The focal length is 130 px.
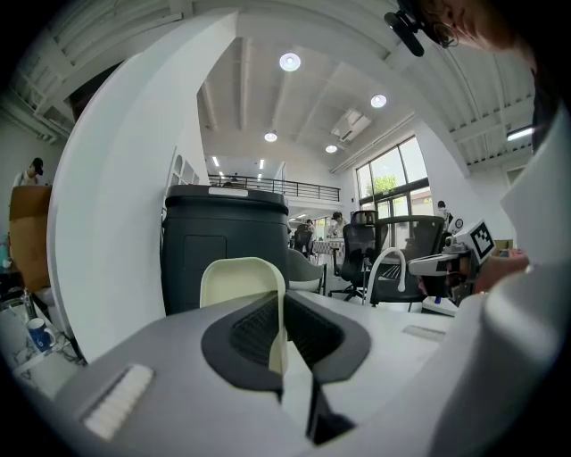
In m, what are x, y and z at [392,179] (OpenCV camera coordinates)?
(4.561, -1.913, 4.537)

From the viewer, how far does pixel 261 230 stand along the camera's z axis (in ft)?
1.659

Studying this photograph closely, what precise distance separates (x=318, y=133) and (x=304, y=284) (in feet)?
22.611

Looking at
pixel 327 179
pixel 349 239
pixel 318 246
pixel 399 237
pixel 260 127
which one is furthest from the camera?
pixel 327 179

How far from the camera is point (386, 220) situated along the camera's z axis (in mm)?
724

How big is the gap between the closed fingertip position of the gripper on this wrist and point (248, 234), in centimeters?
39.6

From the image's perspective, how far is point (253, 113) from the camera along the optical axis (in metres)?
4.832

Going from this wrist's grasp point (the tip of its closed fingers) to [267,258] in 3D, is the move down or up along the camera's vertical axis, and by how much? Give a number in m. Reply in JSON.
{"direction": "down", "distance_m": 0.073}

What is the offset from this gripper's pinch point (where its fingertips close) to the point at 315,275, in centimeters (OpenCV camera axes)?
(25.5, 34.8, 91.8)

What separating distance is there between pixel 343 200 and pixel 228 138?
6.919m

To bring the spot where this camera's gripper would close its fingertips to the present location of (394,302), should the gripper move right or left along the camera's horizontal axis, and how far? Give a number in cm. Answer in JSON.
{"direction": "right", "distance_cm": 77.2}

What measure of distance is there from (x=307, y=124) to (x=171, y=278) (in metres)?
6.913

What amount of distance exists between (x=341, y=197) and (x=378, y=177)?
102.89 inches

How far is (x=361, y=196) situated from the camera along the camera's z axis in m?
6.231

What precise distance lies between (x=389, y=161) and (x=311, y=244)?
16.780ft

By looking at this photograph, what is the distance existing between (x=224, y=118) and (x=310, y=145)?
4430 mm

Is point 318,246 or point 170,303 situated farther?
point 318,246

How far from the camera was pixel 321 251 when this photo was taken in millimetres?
3266

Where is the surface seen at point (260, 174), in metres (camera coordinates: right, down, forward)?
(-1.112, -2.626, 6.589)

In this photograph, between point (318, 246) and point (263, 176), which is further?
point (263, 176)

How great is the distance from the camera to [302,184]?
7.002 metres

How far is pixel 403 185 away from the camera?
4031 millimetres

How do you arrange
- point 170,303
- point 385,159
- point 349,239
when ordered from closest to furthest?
point 170,303 < point 349,239 < point 385,159

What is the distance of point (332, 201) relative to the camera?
7.455 m

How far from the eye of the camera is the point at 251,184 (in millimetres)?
6462

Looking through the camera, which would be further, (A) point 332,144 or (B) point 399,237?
(A) point 332,144

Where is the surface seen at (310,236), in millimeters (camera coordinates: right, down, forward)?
(686, 285, 3322)
